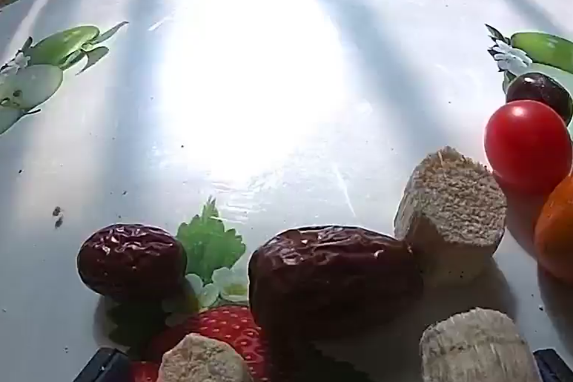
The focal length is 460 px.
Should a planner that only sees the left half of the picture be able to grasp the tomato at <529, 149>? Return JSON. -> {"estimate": "no"}
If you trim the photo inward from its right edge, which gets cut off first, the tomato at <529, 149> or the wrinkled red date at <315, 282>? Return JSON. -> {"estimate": "the tomato"}
